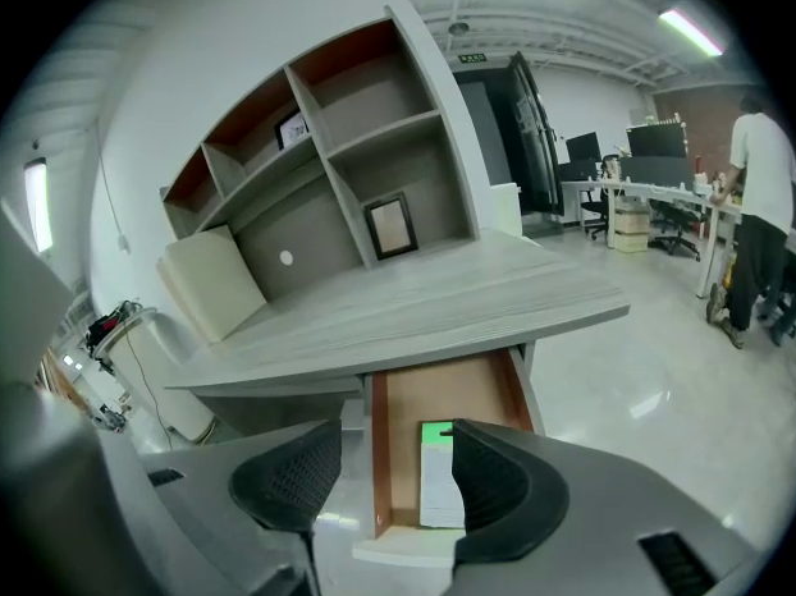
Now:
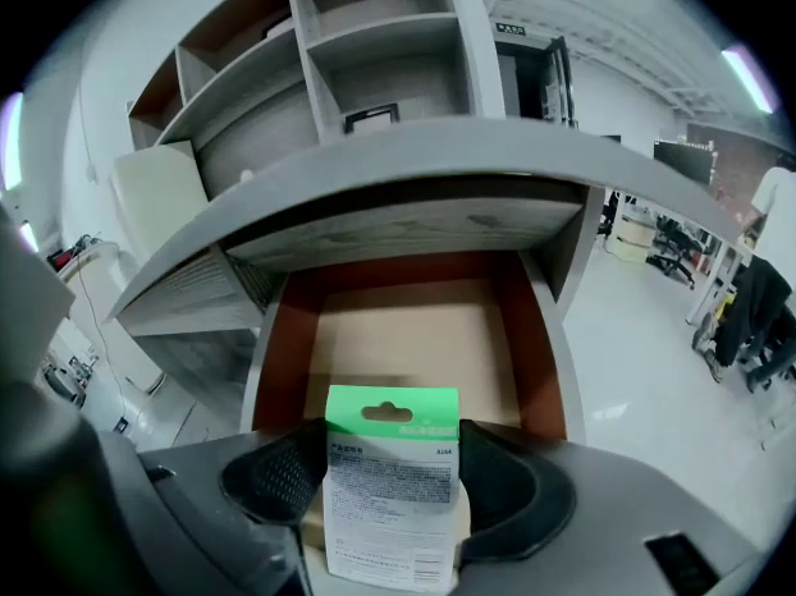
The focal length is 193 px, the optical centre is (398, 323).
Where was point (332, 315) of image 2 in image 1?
[396, 374]
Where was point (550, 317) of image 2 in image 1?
[521, 367]
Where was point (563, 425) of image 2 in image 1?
[531, 418]
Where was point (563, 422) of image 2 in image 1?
[531, 417]
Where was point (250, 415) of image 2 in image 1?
[369, 441]
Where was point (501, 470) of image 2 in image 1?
on the gripper
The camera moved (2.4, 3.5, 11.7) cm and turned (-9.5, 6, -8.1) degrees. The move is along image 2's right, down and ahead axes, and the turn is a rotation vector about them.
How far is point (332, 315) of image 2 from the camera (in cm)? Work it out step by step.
Same point in image 1: (396, 374)
Lens distortion: small
Without the rotation = (396, 374) rotated by (9.5, -6, 8.1) degrees = (371, 339)
Parallax in x = 371 − 332 = 39 px
Pixels from centre = 371 − 398 = -27 px
Depth = (focal length × move right − pixels from centre × move ahead) ÷ parallax = (193 × 2.4 − (-27) × 11.7) ÷ 39 = (463.2 − (-315.9)) ÷ 39 = 779.1 ÷ 39 = 20.0 cm
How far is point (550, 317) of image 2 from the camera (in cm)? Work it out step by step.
Same point in image 1: (521, 367)
Lens distortion: too large to triangulate
Depth by eye ≈ 8.7 cm
